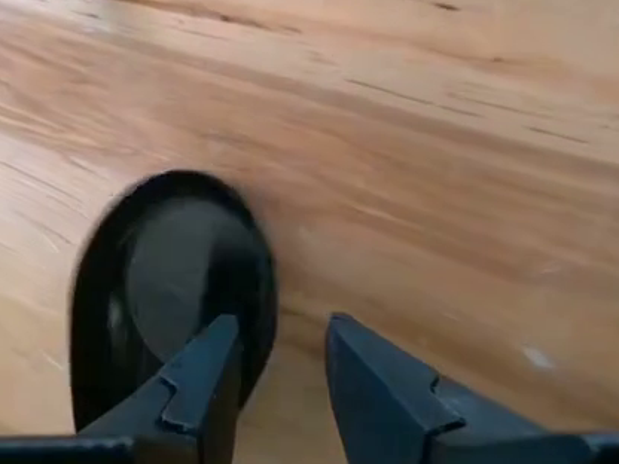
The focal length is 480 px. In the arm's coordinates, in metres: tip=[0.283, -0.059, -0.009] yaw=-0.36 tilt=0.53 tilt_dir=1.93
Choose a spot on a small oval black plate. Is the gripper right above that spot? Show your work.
Small oval black plate: at (173, 304)
Where the gripper would land: (290, 330)
Offset right in the picture ≈ -0.029 m
Offset up in the picture ≈ 0.006 m
Picture right, in the arm's axes = (cos(yaw), sin(yaw)) = (cos(-0.36), sin(-0.36)) = (0.936, -0.352)
Picture up, in the arm's axes = (-sin(yaw), cos(yaw)) = (0.352, 0.936)
Move = offset right · picture right + offset up · picture up = -0.029 · (0.936, -0.352) + 0.006 · (0.352, 0.936) = (-0.025, 0.016) m
New position = tip + move = (0.283, -0.059) + (-0.025, 0.016) = (0.258, -0.043) m
Distance to move = √((-0.025)² + 0.016²) = 0.030 m
Lined up (within 0.02 m)? 0.030 ≥ 0.02, so no
